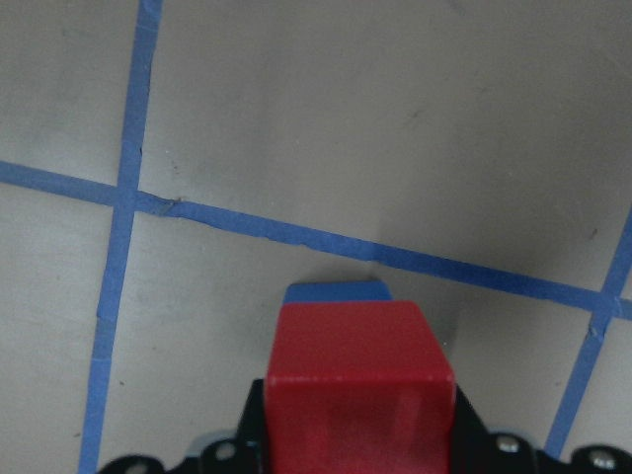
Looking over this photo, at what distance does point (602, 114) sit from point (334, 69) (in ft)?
0.402

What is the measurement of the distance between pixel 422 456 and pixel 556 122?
0.157 m

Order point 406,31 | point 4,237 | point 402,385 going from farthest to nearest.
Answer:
point 4,237 > point 406,31 > point 402,385

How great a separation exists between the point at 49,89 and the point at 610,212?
265 mm

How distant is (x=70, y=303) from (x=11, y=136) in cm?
8.3

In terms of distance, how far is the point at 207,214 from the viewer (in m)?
0.218

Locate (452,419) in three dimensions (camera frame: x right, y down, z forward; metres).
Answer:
(0.038, 0.051, 0.130)

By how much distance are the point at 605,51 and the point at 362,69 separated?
10.7 cm

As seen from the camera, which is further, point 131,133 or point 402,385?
point 131,133

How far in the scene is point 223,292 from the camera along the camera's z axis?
8.87 inches

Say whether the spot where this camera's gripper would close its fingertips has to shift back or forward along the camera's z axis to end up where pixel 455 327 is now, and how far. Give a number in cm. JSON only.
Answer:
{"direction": "forward", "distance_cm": 6.7}

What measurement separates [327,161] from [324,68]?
0.134 ft

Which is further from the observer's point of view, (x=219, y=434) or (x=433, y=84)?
(x=219, y=434)

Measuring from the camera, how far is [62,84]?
207 millimetres

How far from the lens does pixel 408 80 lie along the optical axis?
0.204m

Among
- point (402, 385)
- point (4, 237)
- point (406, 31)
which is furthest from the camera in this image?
point (4, 237)

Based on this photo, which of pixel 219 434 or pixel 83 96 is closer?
pixel 83 96

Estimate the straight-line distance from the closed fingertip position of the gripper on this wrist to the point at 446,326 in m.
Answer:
0.086

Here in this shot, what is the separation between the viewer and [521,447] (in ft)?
0.353

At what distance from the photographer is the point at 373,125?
0.684ft

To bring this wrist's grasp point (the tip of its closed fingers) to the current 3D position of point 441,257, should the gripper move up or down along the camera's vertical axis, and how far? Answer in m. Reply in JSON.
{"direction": "up", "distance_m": 0.048}

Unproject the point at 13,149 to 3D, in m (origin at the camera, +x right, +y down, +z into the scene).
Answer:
(-0.142, -0.041, 0.213)

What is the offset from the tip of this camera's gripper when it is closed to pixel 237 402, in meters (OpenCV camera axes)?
(-0.053, 0.028, 0.077)

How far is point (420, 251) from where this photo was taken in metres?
0.220

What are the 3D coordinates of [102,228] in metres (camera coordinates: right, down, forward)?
(-0.103, -0.004, 0.220)

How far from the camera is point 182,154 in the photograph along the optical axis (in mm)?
212

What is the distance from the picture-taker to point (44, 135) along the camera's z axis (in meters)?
0.211
